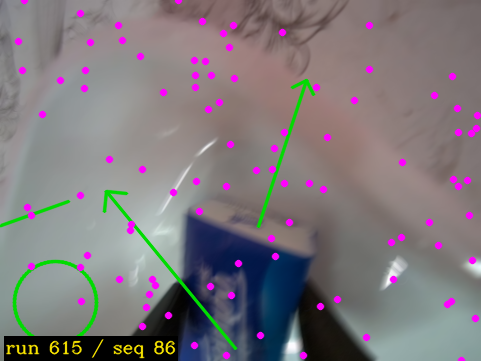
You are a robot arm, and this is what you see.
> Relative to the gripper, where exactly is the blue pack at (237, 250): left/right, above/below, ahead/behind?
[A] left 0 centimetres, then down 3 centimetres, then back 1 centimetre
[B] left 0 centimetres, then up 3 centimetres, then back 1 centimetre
[B]
